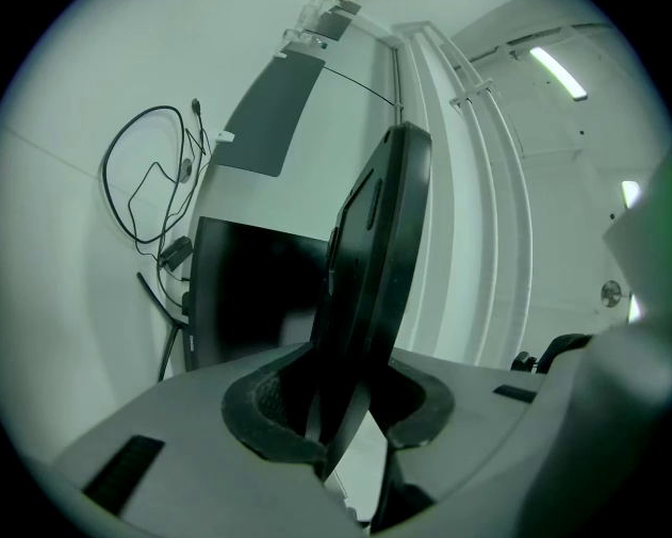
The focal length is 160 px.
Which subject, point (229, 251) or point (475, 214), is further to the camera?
point (475, 214)

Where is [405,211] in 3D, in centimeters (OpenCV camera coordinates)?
(2.9, -2.4, 6.3)

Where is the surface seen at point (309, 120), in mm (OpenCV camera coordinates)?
(-159, -885, 753)

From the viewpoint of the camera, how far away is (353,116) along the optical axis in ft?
2.89

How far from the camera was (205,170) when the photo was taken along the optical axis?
0.37m

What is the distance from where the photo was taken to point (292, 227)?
30.53 inches

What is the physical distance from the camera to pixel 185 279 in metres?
0.36

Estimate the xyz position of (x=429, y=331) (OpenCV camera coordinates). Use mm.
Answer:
(601, 406, 917)

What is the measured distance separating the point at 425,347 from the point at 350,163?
4.188 feet

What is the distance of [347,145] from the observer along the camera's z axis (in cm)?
87.8

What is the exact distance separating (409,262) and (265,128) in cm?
68.1

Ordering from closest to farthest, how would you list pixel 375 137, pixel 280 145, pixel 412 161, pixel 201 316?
1. pixel 412 161
2. pixel 201 316
3. pixel 280 145
4. pixel 375 137

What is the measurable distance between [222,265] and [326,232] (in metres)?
0.61

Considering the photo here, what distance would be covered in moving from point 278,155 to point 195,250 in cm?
41.6

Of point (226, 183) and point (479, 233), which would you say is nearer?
point (226, 183)

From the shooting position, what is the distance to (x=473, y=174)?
786mm

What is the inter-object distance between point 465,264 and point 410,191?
1.07 meters

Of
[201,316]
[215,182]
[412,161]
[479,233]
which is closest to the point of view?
[412,161]

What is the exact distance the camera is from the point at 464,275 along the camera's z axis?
0.82 m

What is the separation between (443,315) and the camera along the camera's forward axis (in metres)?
0.90

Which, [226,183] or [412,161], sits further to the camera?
[226,183]

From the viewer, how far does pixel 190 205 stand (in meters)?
0.34

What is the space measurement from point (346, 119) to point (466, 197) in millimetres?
957
